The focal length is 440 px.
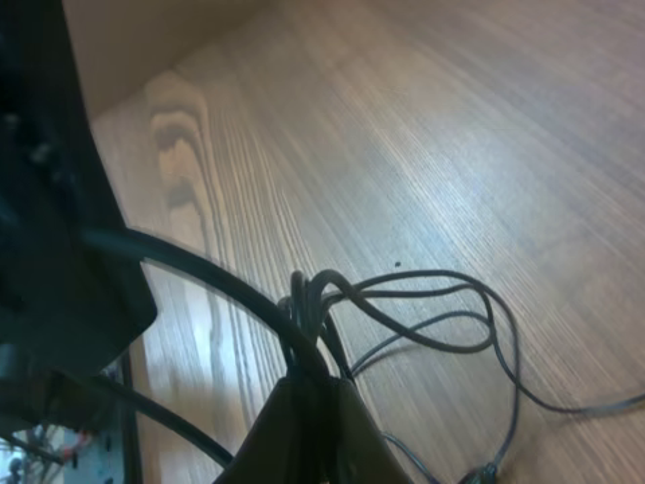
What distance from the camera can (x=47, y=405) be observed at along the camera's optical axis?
362 millimetres

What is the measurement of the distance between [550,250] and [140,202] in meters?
0.510

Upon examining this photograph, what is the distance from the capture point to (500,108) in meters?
0.448

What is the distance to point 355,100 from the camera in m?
0.535

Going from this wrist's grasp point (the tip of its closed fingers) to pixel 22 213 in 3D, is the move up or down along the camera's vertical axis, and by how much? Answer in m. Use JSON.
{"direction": "up", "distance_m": 0.039}

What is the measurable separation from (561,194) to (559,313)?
11.0cm

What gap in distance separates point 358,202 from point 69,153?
1.318ft

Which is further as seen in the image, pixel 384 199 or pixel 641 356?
pixel 384 199

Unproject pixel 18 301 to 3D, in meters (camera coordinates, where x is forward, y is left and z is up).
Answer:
(0.068, 0.048, -0.009)

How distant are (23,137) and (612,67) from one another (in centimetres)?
50.8

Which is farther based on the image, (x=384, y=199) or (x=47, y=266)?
(x=384, y=199)

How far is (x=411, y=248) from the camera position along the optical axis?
1.344ft

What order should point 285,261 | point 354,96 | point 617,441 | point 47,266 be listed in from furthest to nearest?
point 354,96
point 285,261
point 617,441
point 47,266

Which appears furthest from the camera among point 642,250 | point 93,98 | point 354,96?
point 93,98

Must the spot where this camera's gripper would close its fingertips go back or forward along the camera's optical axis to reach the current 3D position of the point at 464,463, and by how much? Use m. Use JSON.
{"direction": "forward", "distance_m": 0.217}

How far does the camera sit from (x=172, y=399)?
430 mm

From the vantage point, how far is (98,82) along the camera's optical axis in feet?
2.415

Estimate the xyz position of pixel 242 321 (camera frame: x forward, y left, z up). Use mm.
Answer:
(443, 81, -81)

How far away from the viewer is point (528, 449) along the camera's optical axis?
0.989 feet

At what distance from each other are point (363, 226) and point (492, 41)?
0.885 ft

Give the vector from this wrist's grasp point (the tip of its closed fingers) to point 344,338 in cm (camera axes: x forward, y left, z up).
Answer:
(29.7, -2.1, -5.2)

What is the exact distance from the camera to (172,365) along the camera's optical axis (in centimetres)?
45.1

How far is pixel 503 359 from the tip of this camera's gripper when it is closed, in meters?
0.283

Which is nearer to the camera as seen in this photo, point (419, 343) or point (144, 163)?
point (419, 343)

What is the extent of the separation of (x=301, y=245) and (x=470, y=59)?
28.8cm

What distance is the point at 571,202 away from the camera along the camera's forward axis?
374mm

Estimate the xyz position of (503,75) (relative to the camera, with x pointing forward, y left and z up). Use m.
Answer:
(0.467, -0.194, 0.178)
